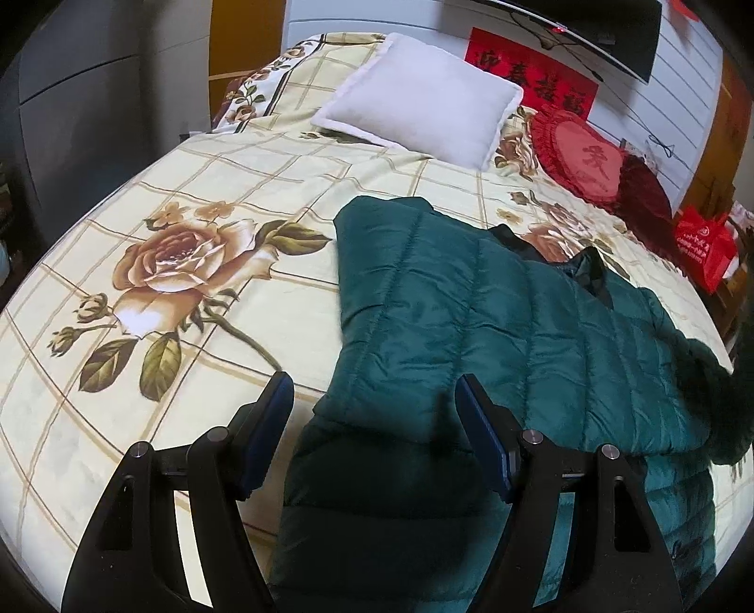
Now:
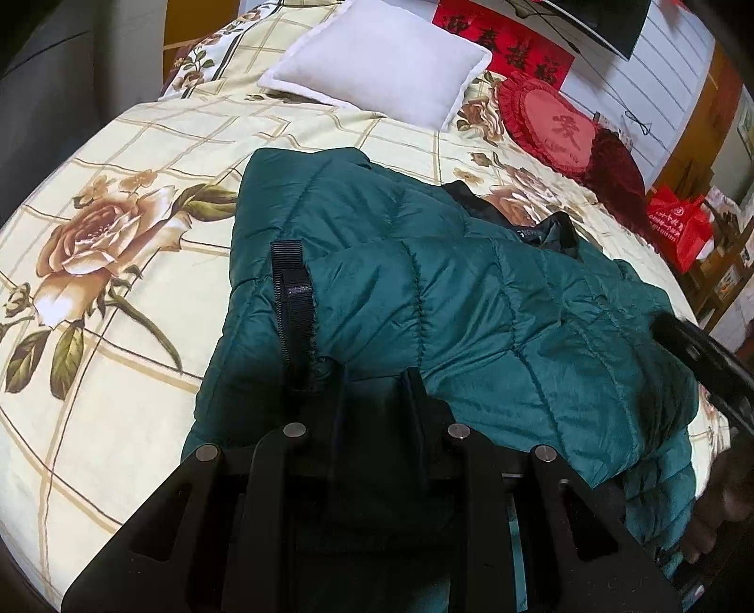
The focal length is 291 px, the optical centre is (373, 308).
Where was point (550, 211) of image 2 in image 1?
[582, 245]
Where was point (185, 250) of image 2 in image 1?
[275, 279]
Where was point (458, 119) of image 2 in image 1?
[496, 156]
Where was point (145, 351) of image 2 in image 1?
[247, 363]
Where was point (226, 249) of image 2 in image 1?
[314, 280]
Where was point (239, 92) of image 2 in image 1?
[292, 129]
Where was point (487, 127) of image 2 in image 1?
[523, 162]
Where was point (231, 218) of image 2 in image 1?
[317, 254]
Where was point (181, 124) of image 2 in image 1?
[246, 160]
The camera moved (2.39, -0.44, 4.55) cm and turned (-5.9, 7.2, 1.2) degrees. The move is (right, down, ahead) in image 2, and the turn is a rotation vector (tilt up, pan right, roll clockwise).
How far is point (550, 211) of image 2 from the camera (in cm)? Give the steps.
Same point in image 1: (582, 245)
Lens distortion: too large to triangulate
Depth ≈ 37.4 cm
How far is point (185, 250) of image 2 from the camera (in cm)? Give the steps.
Same point in image 1: (275, 279)
Lens distortion: too large to triangulate
Depth ≈ 17.8 cm
